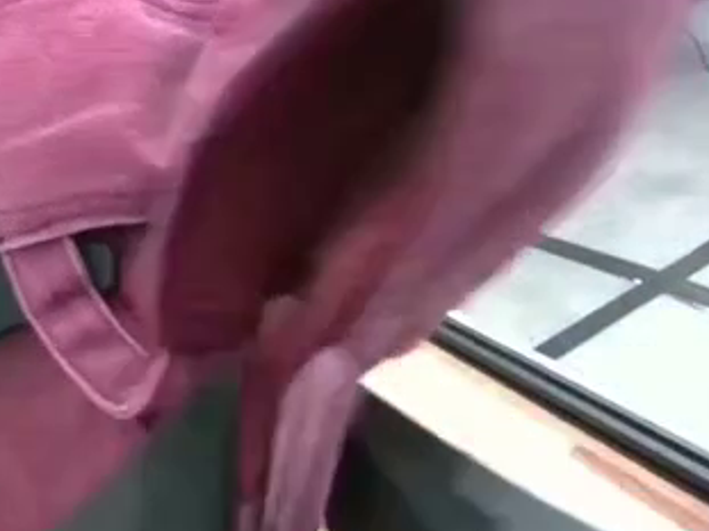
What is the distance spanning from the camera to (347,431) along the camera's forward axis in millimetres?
83

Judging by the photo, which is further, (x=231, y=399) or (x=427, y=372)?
(x=427, y=372)

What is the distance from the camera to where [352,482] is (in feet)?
0.267

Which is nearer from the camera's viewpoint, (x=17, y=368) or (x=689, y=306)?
(x=17, y=368)

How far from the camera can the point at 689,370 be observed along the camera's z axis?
75.37 inches

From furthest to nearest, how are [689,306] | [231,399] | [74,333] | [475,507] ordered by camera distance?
[689,306] → [74,333] → [231,399] → [475,507]

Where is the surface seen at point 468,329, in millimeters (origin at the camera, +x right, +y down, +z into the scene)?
(88, 51, 622)

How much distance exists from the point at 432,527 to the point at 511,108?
0.043m

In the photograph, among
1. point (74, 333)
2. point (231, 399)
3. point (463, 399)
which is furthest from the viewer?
point (463, 399)

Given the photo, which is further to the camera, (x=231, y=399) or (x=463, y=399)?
(x=463, y=399)

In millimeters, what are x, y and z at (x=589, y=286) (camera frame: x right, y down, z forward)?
(671, 61, 2334)

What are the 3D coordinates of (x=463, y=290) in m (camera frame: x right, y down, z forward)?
(0.012, 0.003, 0.090)

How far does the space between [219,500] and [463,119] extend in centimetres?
4.7

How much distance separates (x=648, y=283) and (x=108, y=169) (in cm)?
228.0

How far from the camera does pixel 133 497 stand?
6.4 centimetres

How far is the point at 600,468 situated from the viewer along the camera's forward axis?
0.481 meters

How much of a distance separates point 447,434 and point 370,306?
465 millimetres

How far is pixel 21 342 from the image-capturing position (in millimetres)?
173

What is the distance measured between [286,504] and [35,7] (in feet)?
0.433

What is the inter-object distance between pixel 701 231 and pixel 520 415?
212.1cm

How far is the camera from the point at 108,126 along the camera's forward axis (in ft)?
0.525

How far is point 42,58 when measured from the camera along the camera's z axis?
159mm

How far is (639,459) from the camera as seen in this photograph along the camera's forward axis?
47.8cm
